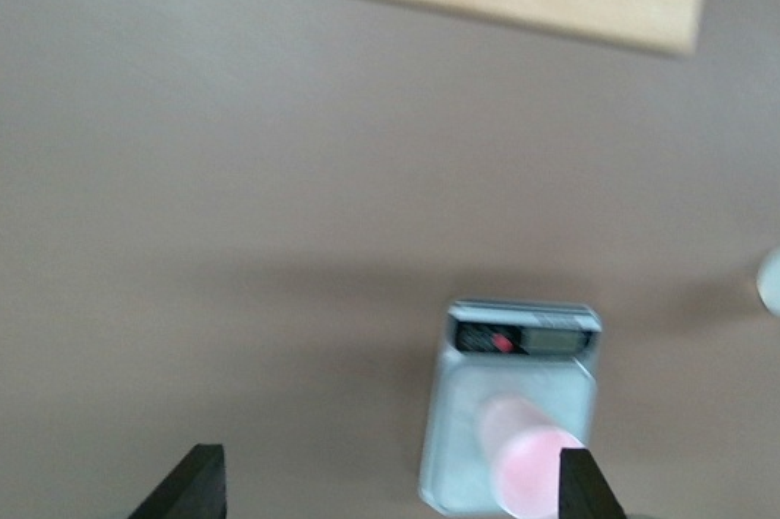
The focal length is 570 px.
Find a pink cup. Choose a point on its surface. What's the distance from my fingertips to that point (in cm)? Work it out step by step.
Where the fingertips would meet: pixel (394, 460), depth ≈ 16.4 cm
Pink cup: pixel (521, 443), depth ≈ 42.2 cm
Ahead = object depth - fingertip depth = 42.2 - 16.4 = 25.8 cm
Right of the fingertips ≈ 7.8 cm
Down from the fingertips ≈ 8.5 cm
Straight-line distance = √(ahead² + right² + down²) = √(25.8² + 7.8² + 8.5²) = 28.3 cm
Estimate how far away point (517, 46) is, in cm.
47.7
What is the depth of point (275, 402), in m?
0.496
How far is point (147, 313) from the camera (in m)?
0.455
